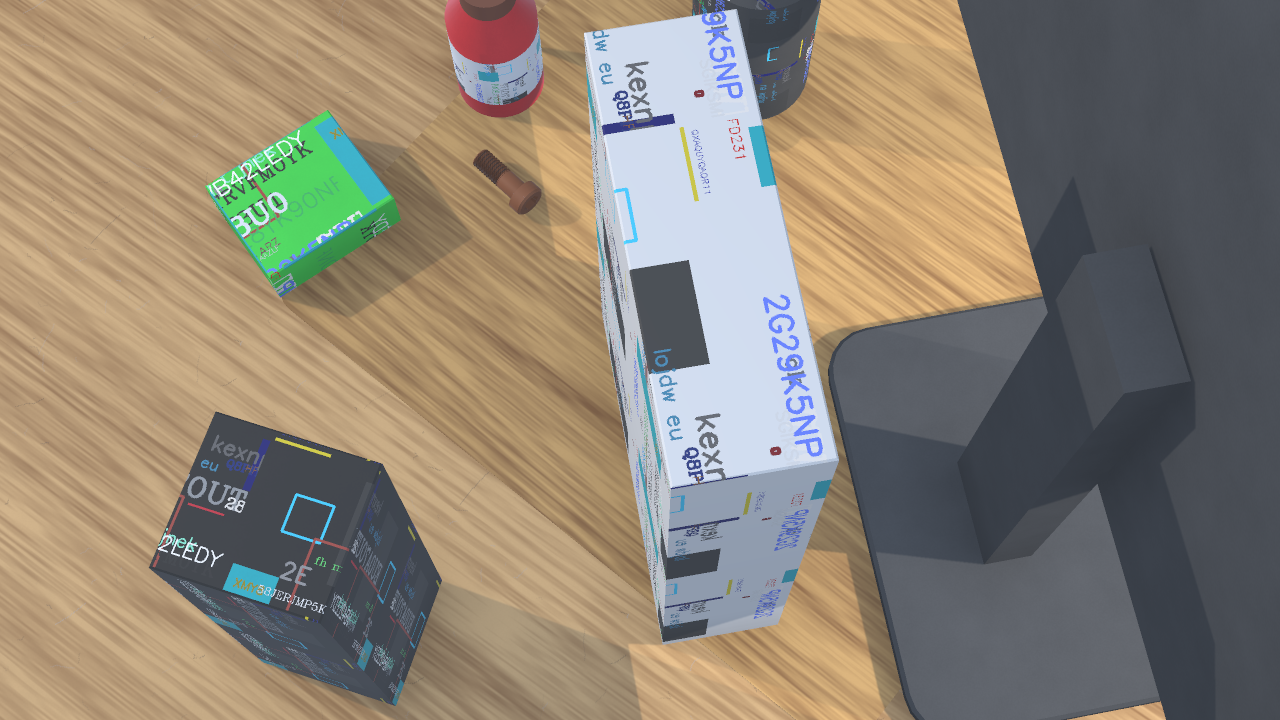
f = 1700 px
**Question:** Tell me: the box at pixel <704, 324> or the surface at <986, 383>, which is nearer the camera?
**Answer:** The box at pixel <704, 324>.

**Question:** What's the camera depth reading for the surface at <835, 388>?
**Answer:** 35.4 inches.

**Question:** Quick one: depth of the bolt at pixel <508, 182>?
**Answer:** 36.8 inches.

**Question:** Say whether the monitor at pixel <1094, 386> is located less than 20 inches from the camera that shot this. True or false?
**Answer:** False.

